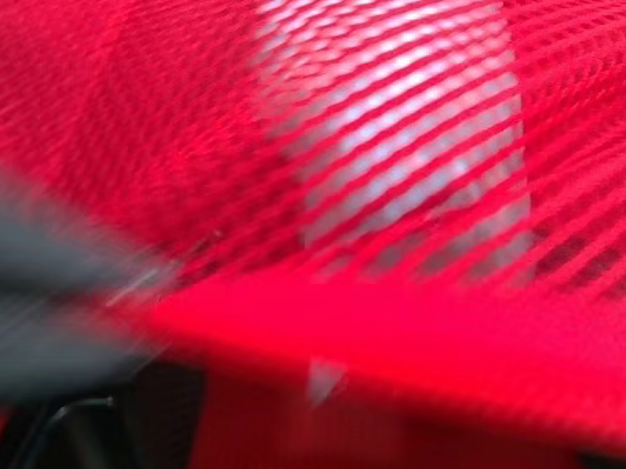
Is the spot at (604,64) in front of the spot at (417,384), as seen from the camera?
Answer:
No
Estimate the distance between the camera and the spot at (204,203). (in cm) Just the number.
Answer:
7.9
Tell me the distance from the viewpoint to the spot at (457,392). (in cm) Just the number.
Answer:
6.2
Find the depth of the spot at (585,428). (in cm) Just the number.
Answer:
6.8
Which is more close to camera, the spot at (596,71) or the spot at (388,353)?
Answer:
spot at (388,353)
The spot at (596,71) and the spot at (604,64): distance, in cm? Just the number.
Answer:
0.3
Say how far the spot at (204,203) is from the spot at (388,353). (in cm) Just the number.
Answer:
3.5
